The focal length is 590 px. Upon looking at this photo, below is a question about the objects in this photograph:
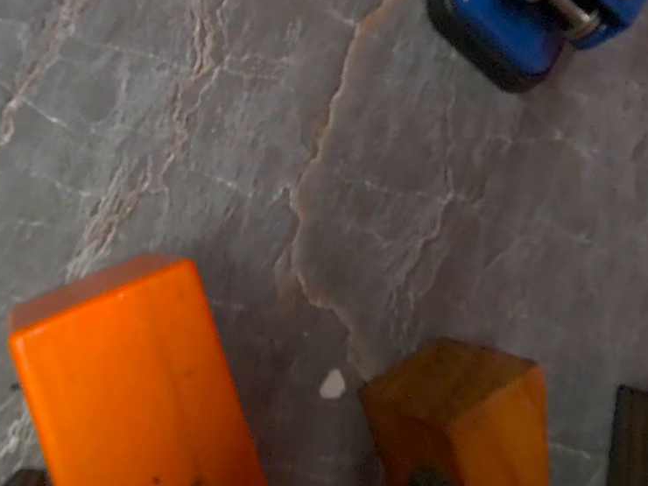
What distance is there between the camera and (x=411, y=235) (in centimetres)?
14.9

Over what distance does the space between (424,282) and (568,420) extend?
5.6cm

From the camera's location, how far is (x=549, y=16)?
0.143 metres

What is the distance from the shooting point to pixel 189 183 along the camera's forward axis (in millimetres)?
121

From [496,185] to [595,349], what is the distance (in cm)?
5.1

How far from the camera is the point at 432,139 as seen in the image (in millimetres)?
151

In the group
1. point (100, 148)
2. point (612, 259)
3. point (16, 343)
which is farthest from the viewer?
point (612, 259)

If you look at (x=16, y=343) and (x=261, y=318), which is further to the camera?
(x=261, y=318)

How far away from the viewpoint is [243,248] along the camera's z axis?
12.8 cm

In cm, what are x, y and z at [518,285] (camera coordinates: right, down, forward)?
(4.8, 0.9, 16.5)

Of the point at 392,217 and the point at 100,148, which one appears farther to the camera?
the point at 392,217

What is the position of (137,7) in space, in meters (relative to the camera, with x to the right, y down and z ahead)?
(-0.039, -0.046, 0.115)

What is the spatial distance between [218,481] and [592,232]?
0.411 ft

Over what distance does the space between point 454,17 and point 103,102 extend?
0.283ft

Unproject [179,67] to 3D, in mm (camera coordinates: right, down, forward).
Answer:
(-31, -35, 120)

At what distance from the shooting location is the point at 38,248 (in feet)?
0.351

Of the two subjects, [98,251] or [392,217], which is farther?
[392,217]

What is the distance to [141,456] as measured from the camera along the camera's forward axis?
92 mm

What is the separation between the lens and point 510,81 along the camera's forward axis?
0.159 meters

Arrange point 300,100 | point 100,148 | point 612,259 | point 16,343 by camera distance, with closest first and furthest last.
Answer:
point 16,343 < point 100,148 < point 300,100 < point 612,259

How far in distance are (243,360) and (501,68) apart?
0.093 m

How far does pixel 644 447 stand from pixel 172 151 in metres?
0.140

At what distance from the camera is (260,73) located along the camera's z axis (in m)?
0.129
